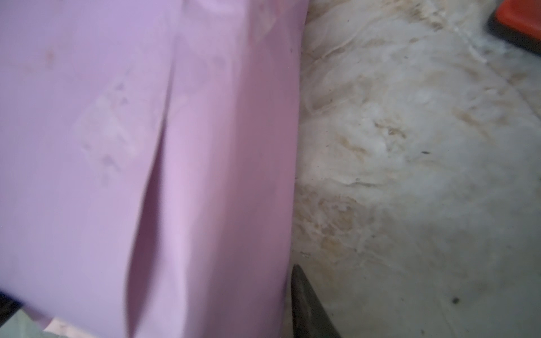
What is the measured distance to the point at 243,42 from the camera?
1.92 inches

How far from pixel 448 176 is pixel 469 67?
0.05m

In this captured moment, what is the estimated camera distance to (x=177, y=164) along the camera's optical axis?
0.05m

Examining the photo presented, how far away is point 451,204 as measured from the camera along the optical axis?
88 mm

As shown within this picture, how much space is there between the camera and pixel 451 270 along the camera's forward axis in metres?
0.08

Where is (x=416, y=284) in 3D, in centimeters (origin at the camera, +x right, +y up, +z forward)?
(6.9, -5.0, 8.7)

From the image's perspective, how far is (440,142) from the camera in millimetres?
93

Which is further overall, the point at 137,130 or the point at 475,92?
the point at 475,92

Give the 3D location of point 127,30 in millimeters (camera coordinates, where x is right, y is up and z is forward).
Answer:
(-37, 34, 50)

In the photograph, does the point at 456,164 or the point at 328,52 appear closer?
the point at 456,164

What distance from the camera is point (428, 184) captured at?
0.09m

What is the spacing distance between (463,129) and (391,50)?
5.3cm

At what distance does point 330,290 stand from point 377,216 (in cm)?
4.2

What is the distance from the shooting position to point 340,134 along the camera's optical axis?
0.11 m

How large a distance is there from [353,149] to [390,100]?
0.03m

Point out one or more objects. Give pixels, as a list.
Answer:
- red plastic tape dispenser (518, 17)

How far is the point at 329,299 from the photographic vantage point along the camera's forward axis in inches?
3.75

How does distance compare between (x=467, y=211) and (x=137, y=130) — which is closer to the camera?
(x=137, y=130)
